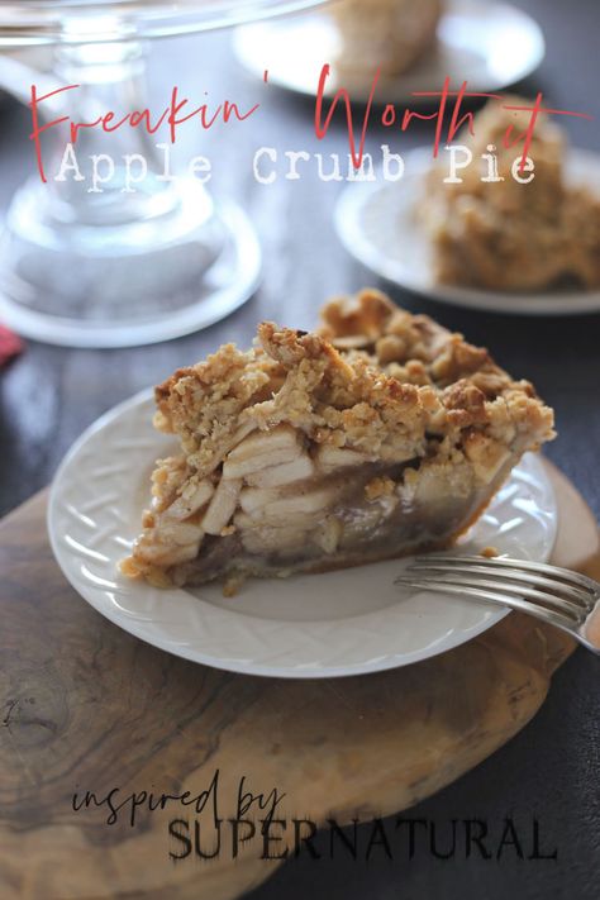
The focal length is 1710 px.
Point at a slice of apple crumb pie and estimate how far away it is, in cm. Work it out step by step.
Location: (331, 450)
Endpoints: (144, 514), (528, 385)
Span in the image = √((528 - 144)² + (514 - 385)²) = 405 px
True span ≈ 13.1 cm
Distance = focal length · true span / span in the image = 1710 · 13.1 / 405 = 55.3 cm
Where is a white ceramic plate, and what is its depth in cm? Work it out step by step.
Location: (265, 606)
Endpoints: (52, 534), (504, 614)
Span in the image = √((504 - 52)² + (614 - 534)²) = 459 px
True span ≈ 14.7 cm
Distance = focal length · true span / span in the image = 1710 · 14.7 / 459 = 54.8 cm
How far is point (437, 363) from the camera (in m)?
0.592
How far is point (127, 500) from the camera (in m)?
0.582
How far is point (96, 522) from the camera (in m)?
0.571
